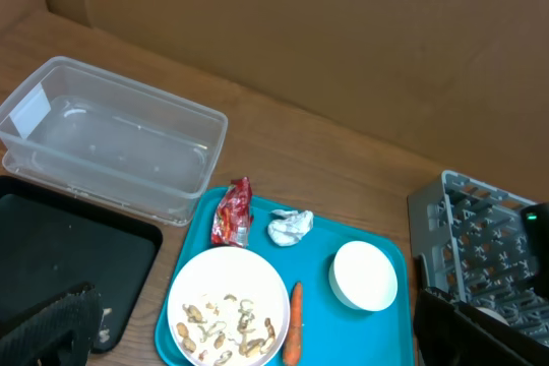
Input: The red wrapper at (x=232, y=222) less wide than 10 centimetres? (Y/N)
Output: Y
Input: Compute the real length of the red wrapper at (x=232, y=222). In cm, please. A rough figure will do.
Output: approximately 12 centimetres
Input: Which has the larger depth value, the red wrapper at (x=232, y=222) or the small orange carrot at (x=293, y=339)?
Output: the red wrapper
